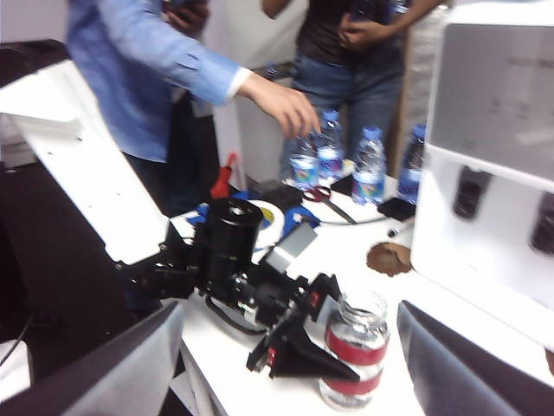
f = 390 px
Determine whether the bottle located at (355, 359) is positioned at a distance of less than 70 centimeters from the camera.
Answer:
yes
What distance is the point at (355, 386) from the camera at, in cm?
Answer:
39.1
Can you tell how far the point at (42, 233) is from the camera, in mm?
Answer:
2263
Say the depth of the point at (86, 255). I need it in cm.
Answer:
204.1
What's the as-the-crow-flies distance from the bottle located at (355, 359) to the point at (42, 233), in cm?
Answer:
237.0
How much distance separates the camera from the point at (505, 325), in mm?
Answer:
532
